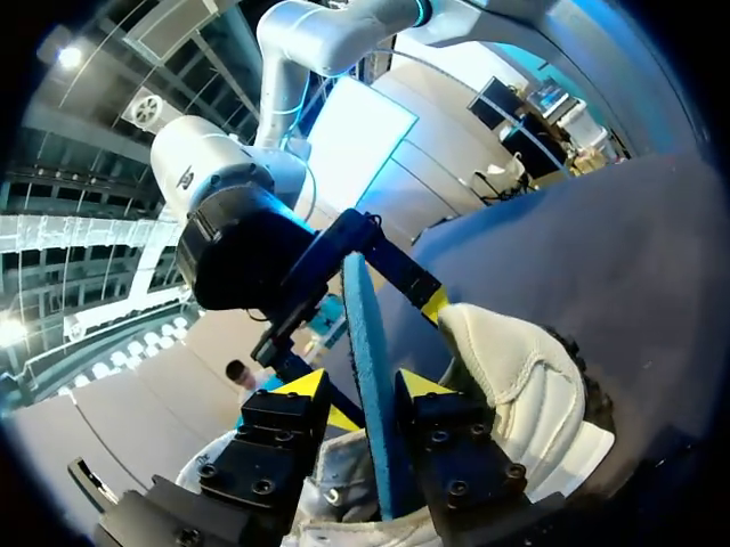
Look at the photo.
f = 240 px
In the depth comparison of the point at (404, 84) and the point at (513, 203), the closer one is the point at (513, 203).
Going straight from the point at (404, 84) to the point at (374, 416) covers 2705 mm.
The camera sees the point at (488, 352) at a depth of 78 mm.
In the real scene, the point at (513, 203) and the point at (418, 211) are separated by 1755 mm, point to point.
The extra depth of the point at (456, 197) over the point at (374, 416) is 1921 mm.
Measured from the camera, the point at (418, 211) is 2054 mm away.
The picture puts the point at (395, 357) at a depth of 408 mm.
